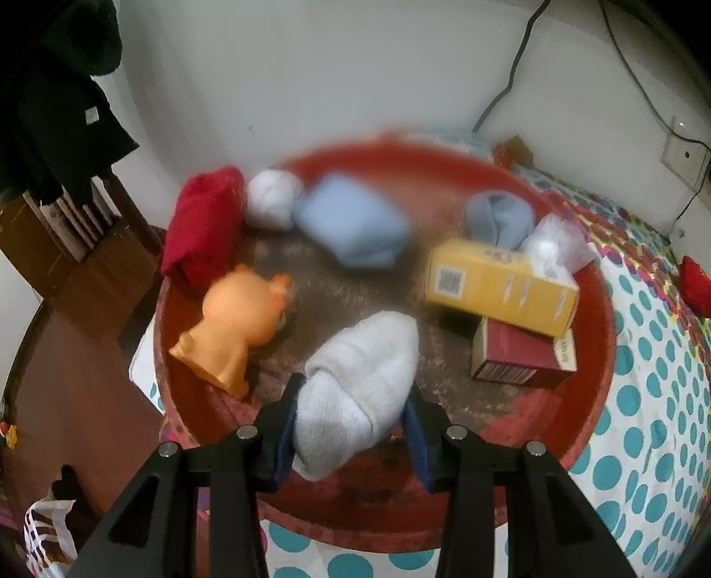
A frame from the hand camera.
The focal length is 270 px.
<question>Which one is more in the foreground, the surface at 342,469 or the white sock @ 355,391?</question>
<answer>white sock @ 355,391</answer>
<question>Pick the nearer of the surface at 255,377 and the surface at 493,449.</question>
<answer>surface at 493,449</answer>
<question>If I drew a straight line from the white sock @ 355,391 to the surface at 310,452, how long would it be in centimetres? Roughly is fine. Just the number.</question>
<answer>3</answer>
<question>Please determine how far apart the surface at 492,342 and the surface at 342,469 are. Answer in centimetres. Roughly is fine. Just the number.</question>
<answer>10</answer>
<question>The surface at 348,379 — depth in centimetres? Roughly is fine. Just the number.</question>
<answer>10</answer>
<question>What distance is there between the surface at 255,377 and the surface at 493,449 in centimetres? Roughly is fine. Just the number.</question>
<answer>14</answer>
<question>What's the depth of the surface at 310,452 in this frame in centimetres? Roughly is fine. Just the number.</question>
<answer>9</answer>
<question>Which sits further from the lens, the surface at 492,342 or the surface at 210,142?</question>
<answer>surface at 210,142</answer>
